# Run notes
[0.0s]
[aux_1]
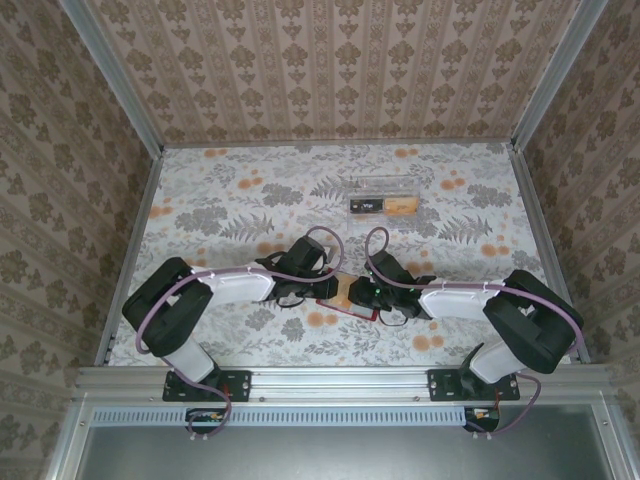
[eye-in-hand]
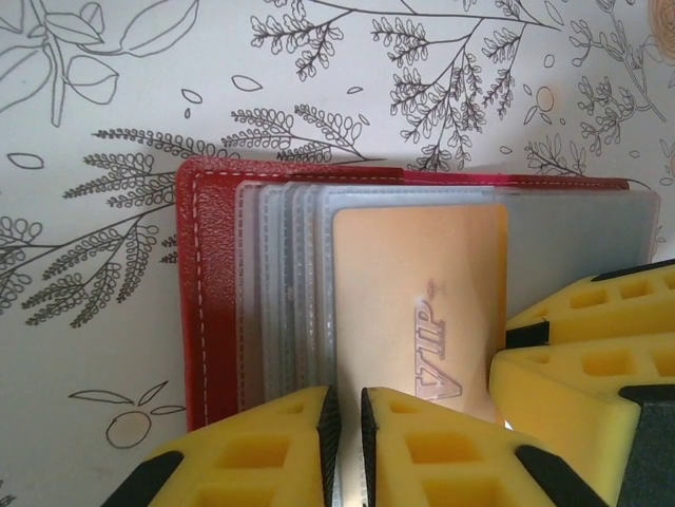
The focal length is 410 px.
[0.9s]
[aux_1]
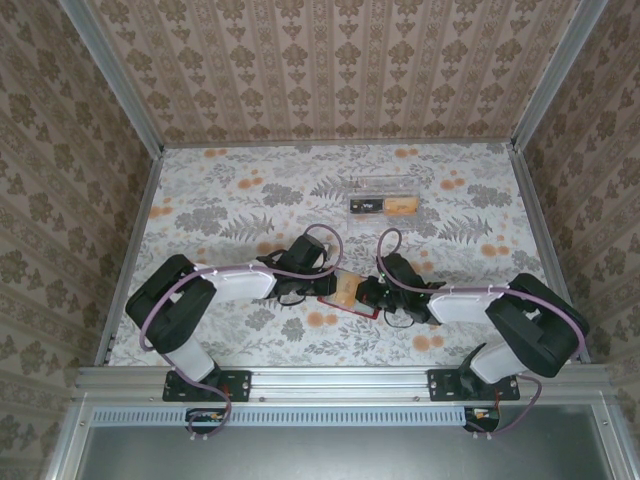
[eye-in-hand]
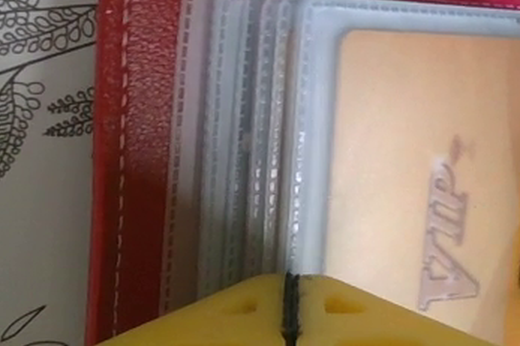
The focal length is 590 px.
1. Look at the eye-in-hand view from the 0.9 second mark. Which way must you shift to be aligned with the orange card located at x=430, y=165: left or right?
right
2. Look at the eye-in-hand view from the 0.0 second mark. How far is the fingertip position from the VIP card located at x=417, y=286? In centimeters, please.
3.2 cm
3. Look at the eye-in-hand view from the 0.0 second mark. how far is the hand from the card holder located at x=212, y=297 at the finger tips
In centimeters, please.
3.9 cm
